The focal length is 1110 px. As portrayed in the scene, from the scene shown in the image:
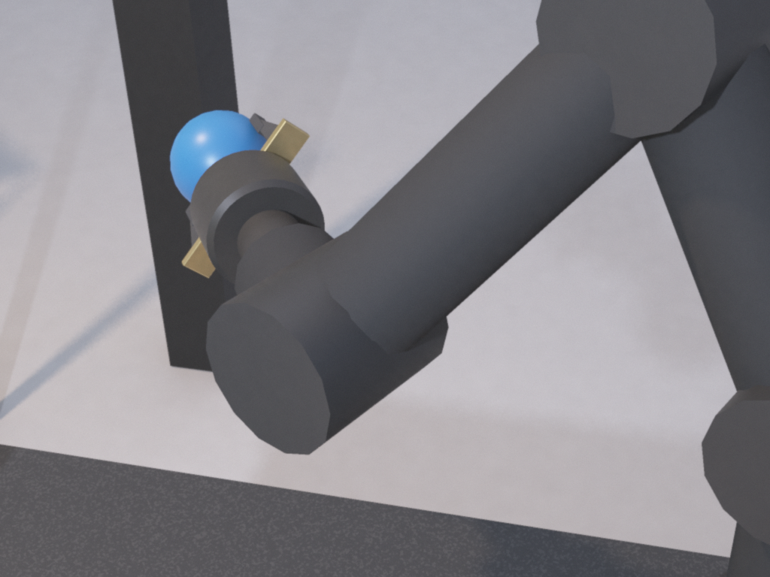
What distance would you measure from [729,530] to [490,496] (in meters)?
0.391

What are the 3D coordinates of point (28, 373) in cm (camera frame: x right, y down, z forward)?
(-71.4, 17.1, 223.5)

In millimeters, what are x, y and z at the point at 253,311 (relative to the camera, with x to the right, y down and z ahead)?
(-64, 11, 538)

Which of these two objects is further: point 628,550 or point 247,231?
point 628,550

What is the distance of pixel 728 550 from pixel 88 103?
2.425 m

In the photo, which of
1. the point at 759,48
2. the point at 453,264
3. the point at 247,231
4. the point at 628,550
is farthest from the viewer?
the point at 628,550

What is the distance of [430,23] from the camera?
3989 mm

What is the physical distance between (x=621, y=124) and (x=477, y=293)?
195.5 centimetres

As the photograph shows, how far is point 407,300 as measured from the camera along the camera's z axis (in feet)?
1.768

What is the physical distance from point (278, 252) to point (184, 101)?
137.0 cm

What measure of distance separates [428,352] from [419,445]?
1448 mm

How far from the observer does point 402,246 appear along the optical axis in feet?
1.744

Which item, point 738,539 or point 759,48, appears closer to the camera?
point 759,48

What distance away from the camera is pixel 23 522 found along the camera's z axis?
0.782m

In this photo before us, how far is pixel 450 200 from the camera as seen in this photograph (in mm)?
521

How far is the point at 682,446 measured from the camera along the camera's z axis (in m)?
1.993

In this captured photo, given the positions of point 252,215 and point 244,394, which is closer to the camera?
point 244,394

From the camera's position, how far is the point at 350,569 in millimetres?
736

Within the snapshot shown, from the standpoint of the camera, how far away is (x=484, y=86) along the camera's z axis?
3.472 m

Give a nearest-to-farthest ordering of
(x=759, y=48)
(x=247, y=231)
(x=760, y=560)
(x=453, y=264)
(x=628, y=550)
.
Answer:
1. (x=759, y=48)
2. (x=453, y=264)
3. (x=760, y=560)
4. (x=247, y=231)
5. (x=628, y=550)

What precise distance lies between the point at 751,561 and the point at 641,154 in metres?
2.548

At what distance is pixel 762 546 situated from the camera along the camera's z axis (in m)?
0.567

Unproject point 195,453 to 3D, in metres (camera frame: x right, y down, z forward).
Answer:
(-0.343, 0.298, 2.012)
